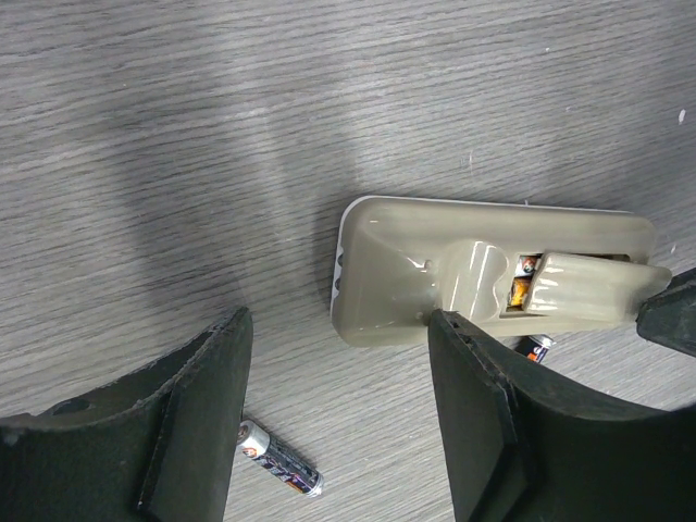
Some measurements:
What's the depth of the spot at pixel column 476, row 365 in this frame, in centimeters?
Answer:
Around 9.6 cm
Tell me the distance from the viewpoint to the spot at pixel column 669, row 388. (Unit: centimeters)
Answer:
Around 25.5 cm
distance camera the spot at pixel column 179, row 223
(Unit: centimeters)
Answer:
Around 13.6 cm
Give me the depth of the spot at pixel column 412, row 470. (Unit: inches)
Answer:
Around 8.0 in
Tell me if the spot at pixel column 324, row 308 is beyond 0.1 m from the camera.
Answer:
Yes
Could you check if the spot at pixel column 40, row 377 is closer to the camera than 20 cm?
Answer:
Yes
